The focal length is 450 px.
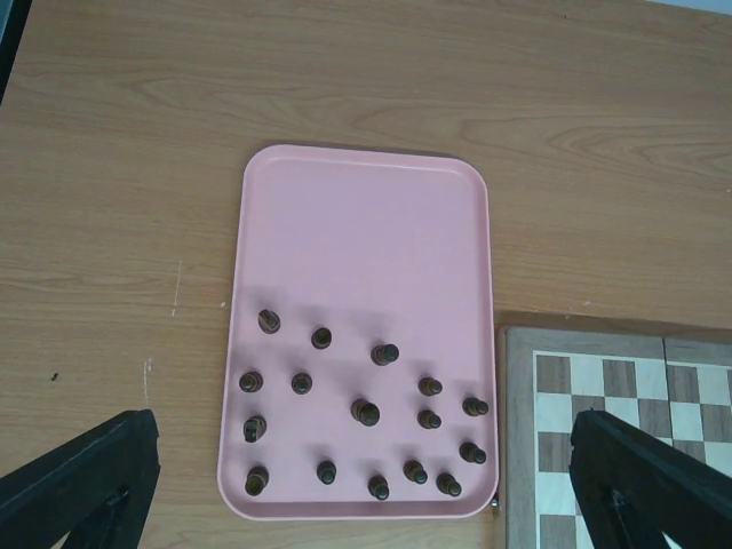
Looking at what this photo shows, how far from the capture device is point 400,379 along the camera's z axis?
37.5cm

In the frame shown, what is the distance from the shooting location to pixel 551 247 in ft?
1.385

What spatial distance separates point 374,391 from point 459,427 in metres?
0.077

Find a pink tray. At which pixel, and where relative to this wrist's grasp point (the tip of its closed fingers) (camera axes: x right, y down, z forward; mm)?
[355, 217], offset (-7, -87, 307)

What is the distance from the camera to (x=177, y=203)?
388 mm

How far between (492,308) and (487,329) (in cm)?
1.9

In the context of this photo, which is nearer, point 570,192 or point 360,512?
point 360,512

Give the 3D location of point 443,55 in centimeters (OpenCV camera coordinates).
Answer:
(8.4, -22.7, 45.6)

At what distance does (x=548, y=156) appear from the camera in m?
0.444

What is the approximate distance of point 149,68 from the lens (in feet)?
1.355

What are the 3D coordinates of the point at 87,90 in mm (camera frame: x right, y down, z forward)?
(-248, -168, 401)

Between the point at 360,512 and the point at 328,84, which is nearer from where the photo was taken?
the point at 360,512

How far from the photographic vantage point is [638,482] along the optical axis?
0.072 metres

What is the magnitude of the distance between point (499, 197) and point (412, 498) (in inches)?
10.95

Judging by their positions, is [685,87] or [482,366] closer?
[482,366]

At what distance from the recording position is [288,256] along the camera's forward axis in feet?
1.269

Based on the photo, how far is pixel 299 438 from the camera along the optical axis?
0.354m

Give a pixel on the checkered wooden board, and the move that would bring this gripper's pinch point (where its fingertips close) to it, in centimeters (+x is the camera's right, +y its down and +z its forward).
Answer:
(549,343), offset (15.7, 2.2, 28.0)

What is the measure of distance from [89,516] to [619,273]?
457 millimetres
